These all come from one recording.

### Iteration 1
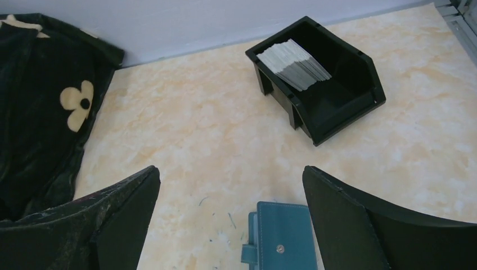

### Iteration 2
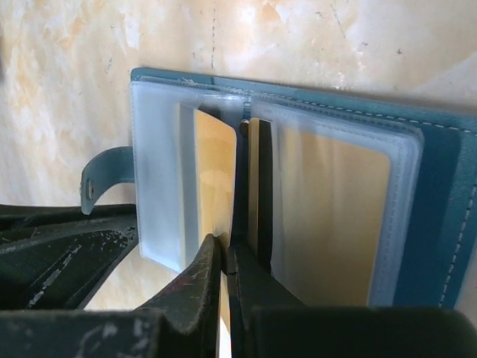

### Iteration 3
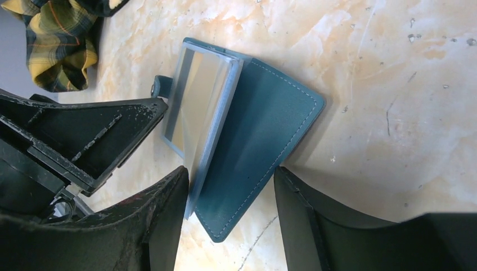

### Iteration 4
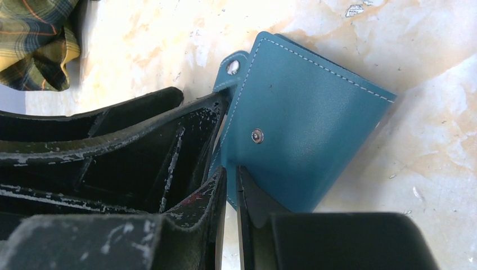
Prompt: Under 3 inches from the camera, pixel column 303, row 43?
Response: no

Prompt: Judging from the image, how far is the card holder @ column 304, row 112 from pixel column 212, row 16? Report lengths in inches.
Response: ~4.3 inches

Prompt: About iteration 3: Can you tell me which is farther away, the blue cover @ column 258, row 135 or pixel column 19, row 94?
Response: pixel column 19, row 94

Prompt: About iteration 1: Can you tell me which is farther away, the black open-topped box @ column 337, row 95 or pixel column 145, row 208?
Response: the black open-topped box @ column 337, row 95

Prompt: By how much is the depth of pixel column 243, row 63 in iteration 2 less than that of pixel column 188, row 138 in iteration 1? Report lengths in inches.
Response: 11.6 inches

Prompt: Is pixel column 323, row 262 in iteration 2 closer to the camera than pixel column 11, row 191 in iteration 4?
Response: no

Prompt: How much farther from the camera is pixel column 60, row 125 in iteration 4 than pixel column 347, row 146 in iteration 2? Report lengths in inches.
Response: 1.6 inches

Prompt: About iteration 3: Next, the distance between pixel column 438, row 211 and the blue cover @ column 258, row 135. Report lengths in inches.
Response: ~3.7 inches

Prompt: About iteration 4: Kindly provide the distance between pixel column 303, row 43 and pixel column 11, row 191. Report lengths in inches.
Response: ~5.7 inches

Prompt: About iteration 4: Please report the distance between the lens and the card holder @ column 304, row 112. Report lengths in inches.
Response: ~4.7 inches

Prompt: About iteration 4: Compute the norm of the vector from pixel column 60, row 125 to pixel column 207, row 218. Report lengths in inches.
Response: ~5.1 inches

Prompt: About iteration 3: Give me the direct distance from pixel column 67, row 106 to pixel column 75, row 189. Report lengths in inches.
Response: ~2.4 inches

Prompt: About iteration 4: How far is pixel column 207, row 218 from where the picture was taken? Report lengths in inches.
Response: ~2.9 inches

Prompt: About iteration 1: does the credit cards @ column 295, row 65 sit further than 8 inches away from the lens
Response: yes

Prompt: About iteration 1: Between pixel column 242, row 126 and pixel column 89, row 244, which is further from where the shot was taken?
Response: pixel column 242, row 126

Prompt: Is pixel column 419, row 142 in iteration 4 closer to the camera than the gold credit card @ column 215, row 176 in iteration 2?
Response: yes

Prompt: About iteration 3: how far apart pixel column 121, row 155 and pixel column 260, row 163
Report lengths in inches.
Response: ~4.3 inches

